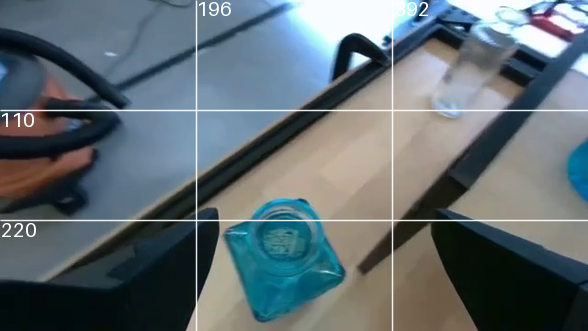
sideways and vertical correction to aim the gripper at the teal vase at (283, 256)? Translate 0.018 m left and 0.054 m down.
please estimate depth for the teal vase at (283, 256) Looks like 0.177 m.
